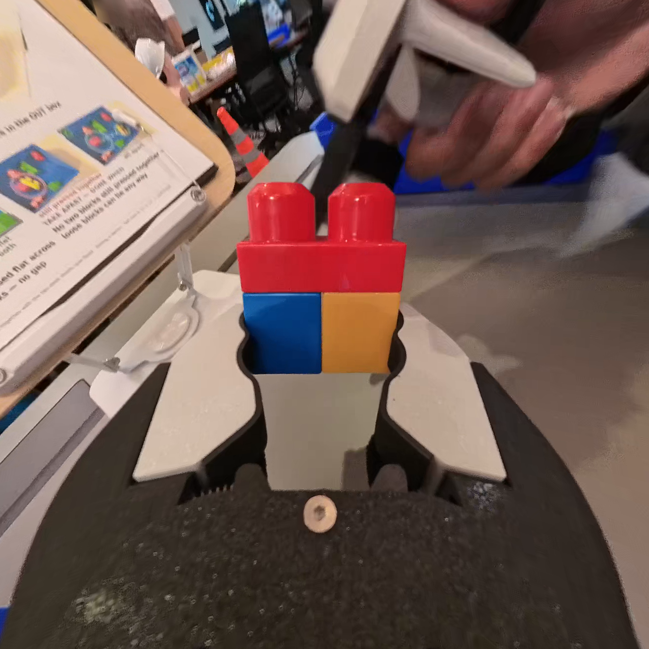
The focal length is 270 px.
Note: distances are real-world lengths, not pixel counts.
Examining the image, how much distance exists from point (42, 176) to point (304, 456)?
0.288 meters

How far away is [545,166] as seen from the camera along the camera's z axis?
0.715 ft

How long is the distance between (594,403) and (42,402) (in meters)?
0.614

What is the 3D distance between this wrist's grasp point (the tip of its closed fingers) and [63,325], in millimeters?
182

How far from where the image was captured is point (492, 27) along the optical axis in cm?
9.4

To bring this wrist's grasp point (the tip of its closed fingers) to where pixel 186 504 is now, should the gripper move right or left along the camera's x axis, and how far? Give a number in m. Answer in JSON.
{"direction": "left", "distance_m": 0.024}

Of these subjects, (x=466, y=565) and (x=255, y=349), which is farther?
(x=255, y=349)

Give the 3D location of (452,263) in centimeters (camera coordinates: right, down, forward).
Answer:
(12.2, -5.8, 25.8)

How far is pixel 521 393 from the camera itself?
6.85 inches

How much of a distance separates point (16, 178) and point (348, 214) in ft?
0.852

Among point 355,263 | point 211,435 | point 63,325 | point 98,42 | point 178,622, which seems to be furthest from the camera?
point 98,42

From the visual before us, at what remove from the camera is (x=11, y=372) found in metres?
0.171

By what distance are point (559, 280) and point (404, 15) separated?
0.218m

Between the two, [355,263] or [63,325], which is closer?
[355,263]

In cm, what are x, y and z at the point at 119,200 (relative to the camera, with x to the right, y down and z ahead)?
(-17.0, -10.3, 22.6)

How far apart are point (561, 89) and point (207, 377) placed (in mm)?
220

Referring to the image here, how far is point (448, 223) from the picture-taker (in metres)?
0.294

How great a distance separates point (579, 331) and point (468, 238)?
127mm

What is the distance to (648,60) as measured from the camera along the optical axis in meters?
0.123

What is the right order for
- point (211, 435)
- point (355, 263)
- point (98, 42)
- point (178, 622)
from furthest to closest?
point (98, 42) → point (355, 263) → point (211, 435) → point (178, 622)

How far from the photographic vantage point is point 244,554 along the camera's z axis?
0.144 feet

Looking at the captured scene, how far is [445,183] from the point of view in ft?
0.574

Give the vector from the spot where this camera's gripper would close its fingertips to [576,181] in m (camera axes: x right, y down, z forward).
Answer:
(0.239, -0.125, 0.114)

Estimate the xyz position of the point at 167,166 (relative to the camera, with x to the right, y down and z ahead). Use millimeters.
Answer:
(-143, -144, 248)

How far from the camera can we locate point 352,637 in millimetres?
37

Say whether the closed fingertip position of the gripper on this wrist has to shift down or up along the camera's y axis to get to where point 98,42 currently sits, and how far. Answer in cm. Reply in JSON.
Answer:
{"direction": "up", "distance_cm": 23.5}

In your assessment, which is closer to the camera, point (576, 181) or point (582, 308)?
point (582, 308)
